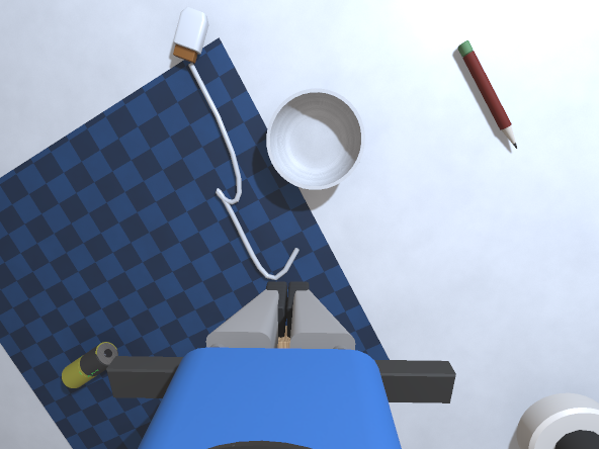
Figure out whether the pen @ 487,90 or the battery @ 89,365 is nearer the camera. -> the pen
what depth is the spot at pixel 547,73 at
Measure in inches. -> about 10.6 in
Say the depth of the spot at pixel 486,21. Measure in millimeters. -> about 267 mm
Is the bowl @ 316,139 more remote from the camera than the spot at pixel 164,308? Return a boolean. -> false
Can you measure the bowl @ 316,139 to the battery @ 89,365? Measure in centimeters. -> about 31.7 cm
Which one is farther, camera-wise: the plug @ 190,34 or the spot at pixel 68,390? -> the spot at pixel 68,390
